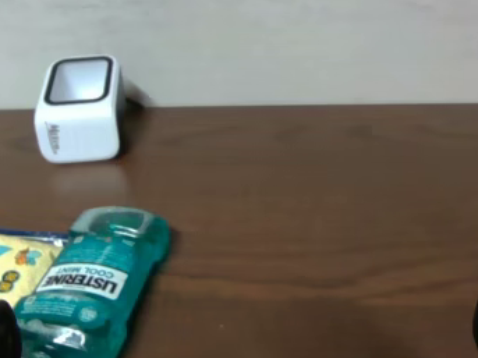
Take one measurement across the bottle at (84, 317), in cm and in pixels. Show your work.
Real size ≈ 6.3 cm
Opposite edges: (32, 293), (125, 337)
Size in the image = √((125 - 32)² + (337 - 293)²) = 103 px
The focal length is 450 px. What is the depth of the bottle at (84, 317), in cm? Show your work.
Distance = focal length × real size / size in the image = 450 × 6.3 / 103 = 27.5 cm
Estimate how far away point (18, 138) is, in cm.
57.2
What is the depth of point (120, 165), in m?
0.50
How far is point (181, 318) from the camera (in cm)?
31.1
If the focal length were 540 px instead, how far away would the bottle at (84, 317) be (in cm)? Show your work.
Distance = focal length × real size / size in the image = 540 × 6.3 / 103 = 33.0 cm
